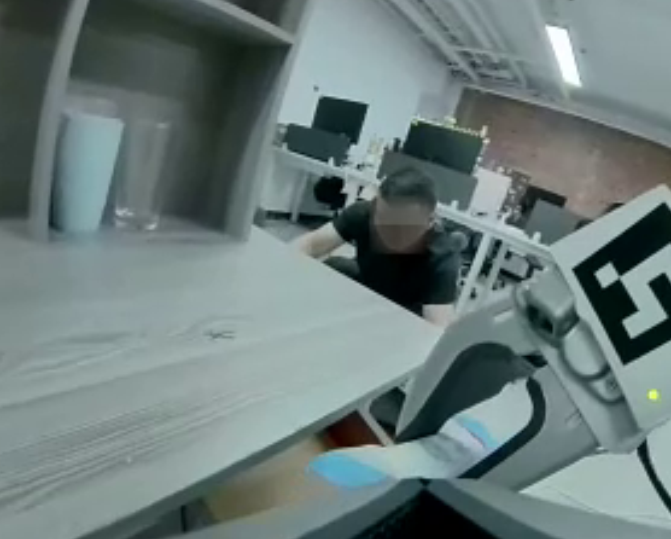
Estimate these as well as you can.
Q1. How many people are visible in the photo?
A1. One person is visible in the photo.

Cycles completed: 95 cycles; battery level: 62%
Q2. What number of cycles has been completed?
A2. A total of 95 cycles has been completed.

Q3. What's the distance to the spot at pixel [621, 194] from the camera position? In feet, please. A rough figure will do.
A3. The camera is 12ft from the spot at pixel [621, 194].

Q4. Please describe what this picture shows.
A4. The picture shows a tilted view of an office in which a person in a dark shirt is beside a wood-grain surface with a cubby holding a pale cup and a clear glass, while a gripper bearing a black-and-white square marker is visible at the right.

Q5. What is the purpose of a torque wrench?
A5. A torque wrench is used to tighten a fastener to a specified torque.

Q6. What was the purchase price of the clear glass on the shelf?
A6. The photo does not reveal the purchase price of the clear glass.

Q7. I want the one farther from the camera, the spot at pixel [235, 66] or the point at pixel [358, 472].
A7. The more distant is the spot at pixel [235, 66].

